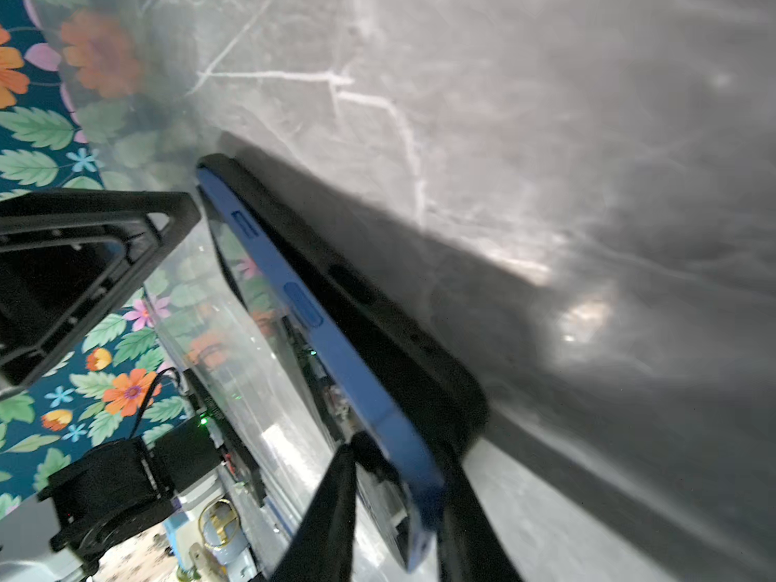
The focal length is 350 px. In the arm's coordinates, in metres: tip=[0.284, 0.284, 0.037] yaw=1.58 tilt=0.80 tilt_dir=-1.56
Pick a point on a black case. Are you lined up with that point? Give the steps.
Black case: at (384, 337)
Going straight down, the gripper lands at: (440, 409)
Gap right in the image: about -0.011 m
Gap up in the image: about 0.027 m
Image right, in the arm's axes = (cos(yaw), sin(yaw)) = (cos(1.58), sin(1.58)) = (-0.009, 1.000)
Image up, in the arm's axes = (-sin(yaw), cos(yaw)) = (-1.000, -0.009)
Move = gap right * image right + gap up * image up = -0.011 * (-0.009, 1.000) + 0.027 * (-1.000, -0.009) = (-0.027, -0.011) m
Target = tip + move = (0.284, 0.284) + (-0.027, -0.011) = (0.257, 0.273) m
Distance to move = sqrt((-0.027)^2 + (-0.011)^2) = 0.029 m
Lined up (within 0.02 m)? 0.029 >= 0.02, so no
